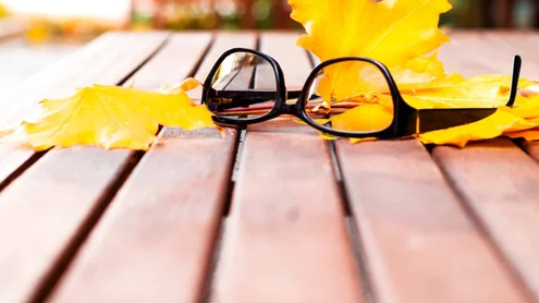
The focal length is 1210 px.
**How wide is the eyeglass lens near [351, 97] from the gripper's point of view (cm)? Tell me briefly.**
Close to 5.0 centimeters.

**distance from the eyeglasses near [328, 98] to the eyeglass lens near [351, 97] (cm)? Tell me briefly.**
Roughly 1.4 centimeters.

